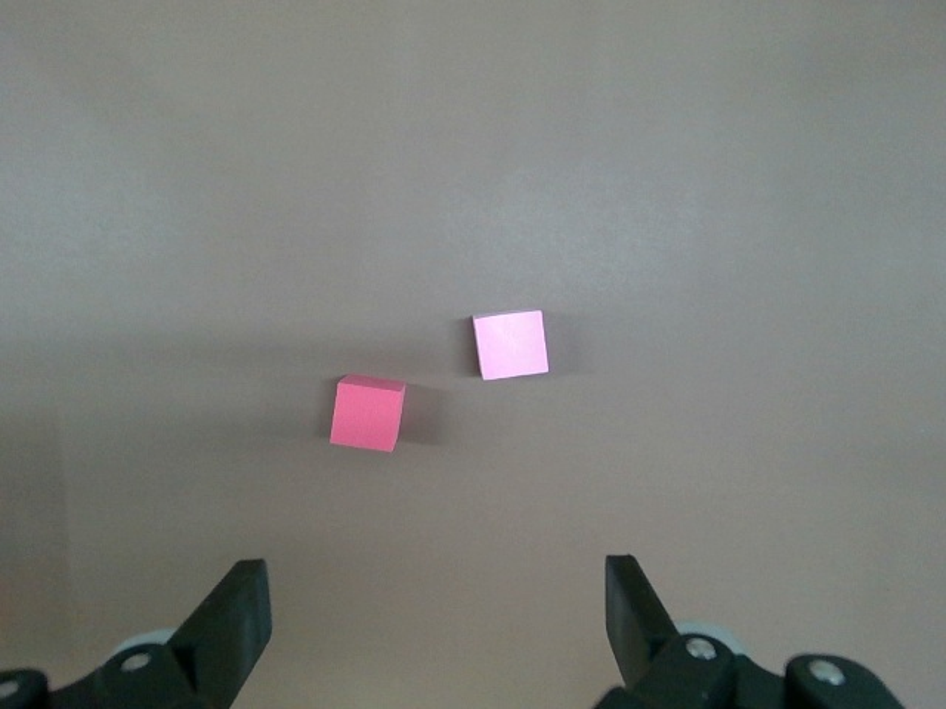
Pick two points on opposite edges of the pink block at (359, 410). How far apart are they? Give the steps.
True size ~ 6.2 cm
Opposite edges: (334, 407), (400, 417)
Apparent size = sqrt((400 - 334)**2 + (417 - 407)**2) = 67 px
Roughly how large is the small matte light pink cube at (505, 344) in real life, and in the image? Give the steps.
True size ~ 6.2 cm
Opposite edges: (478, 348), (544, 340)
Apparent size = sqrt((544 - 478)**2 + (348 - 340)**2) = 66 px
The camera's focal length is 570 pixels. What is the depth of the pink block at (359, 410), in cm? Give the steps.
Depth = focal length * true size / apparent size = 570 * 6.2 / 67 = 52.7 cm
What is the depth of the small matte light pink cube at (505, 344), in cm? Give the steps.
Depth = focal length * true size / apparent size = 570 * 6.2 / 66 = 53.5 cm
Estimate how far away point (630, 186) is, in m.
0.577
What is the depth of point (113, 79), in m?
0.552
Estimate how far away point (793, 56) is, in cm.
56.4
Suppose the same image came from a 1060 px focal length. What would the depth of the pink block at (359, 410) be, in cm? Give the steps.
Depth = focal length * true size / apparent size = 1060 * 6.2 / 67 = 98.1 cm
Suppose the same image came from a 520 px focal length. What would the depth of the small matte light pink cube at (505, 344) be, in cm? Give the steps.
Depth = focal length * true size / apparent size = 520 * 6.2 / 66 = 48.8 cm
